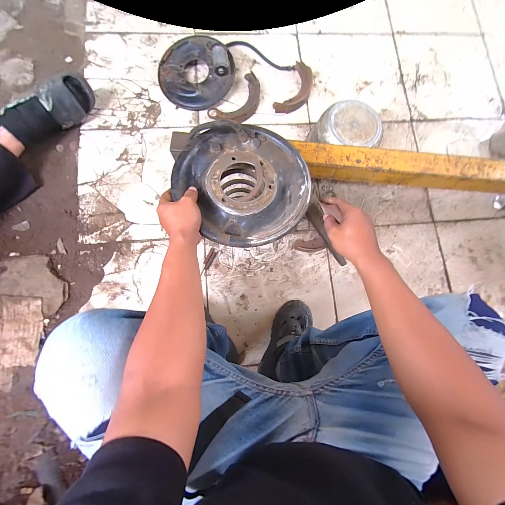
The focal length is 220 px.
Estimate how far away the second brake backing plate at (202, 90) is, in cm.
78.3
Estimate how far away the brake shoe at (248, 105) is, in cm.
80.5
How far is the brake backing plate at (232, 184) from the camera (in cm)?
44.3
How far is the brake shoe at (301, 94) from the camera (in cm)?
83.4
